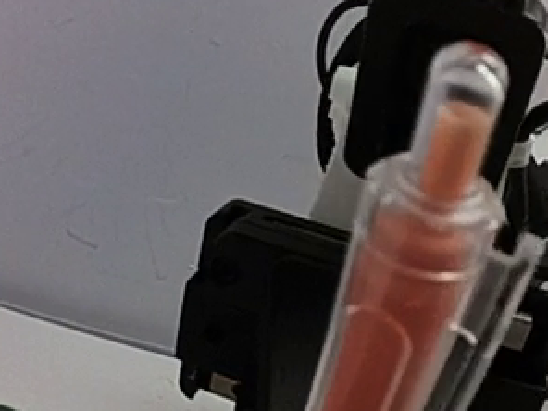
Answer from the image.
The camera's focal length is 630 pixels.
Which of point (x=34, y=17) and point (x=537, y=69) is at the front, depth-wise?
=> Point (x=537, y=69).
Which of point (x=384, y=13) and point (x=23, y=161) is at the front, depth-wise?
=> Point (x=384, y=13).
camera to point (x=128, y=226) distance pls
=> ~0.761 m.
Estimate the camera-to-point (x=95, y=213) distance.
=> ~0.758 m.
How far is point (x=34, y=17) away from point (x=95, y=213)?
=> ~0.248 m.
